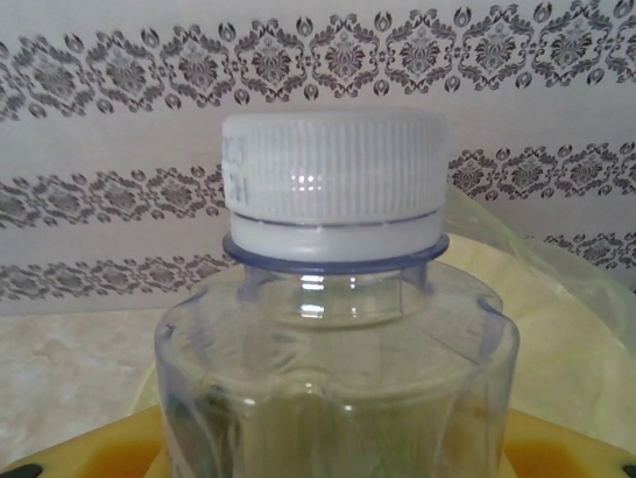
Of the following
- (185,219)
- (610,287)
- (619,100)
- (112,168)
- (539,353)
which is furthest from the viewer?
(185,219)

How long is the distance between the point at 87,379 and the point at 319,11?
502mm

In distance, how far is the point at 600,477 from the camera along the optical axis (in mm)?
59

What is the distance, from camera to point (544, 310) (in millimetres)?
275

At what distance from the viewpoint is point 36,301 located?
61.8 cm

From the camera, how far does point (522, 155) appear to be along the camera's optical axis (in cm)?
43.8

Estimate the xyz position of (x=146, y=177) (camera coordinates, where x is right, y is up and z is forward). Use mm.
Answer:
(-171, 61, 460)

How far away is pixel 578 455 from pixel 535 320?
24.2 centimetres

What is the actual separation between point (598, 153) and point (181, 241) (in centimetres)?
44.9

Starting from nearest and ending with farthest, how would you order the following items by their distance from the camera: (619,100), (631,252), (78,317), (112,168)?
1. (619,100)
2. (112,168)
3. (631,252)
4. (78,317)

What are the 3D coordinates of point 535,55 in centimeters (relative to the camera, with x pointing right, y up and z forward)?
(17.6, 14.8, 36.4)

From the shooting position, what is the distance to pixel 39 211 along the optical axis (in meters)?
0.494

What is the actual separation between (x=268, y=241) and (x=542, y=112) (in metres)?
0.394

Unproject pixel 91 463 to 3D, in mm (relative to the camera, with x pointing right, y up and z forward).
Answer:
(-33, -32, 66)

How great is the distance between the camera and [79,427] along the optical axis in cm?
53.1

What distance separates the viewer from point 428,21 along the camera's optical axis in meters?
0.345

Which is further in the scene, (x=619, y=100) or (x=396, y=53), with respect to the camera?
(x=619, y=100)

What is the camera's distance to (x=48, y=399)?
55.7 centimetres

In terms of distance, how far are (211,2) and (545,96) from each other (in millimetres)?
285

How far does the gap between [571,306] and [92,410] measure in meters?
0.527

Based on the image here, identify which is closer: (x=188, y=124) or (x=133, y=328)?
(x=188, y=124)

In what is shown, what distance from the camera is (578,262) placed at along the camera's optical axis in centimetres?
25.8

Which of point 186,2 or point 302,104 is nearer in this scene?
point 186,2
